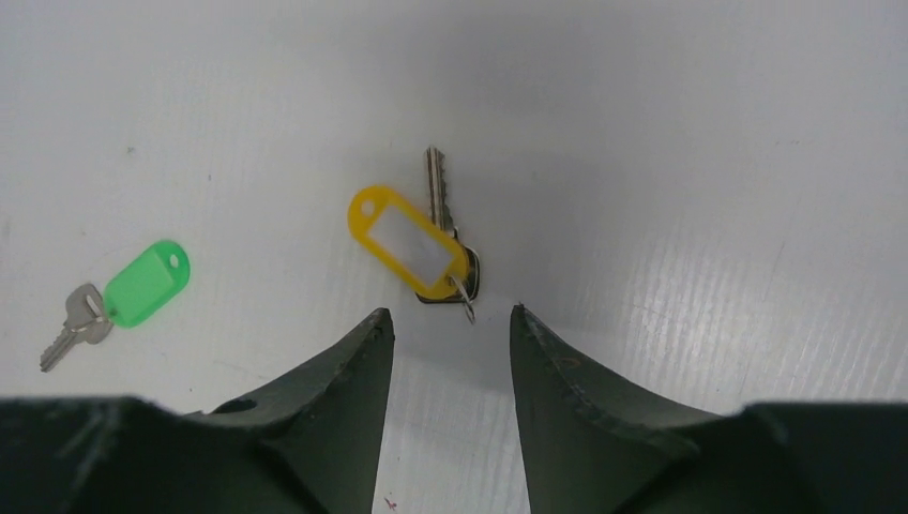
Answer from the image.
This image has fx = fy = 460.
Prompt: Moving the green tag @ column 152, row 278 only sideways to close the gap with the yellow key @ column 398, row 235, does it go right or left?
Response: right

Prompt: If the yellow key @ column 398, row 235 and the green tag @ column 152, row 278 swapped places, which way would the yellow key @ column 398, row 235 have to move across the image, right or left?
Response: left

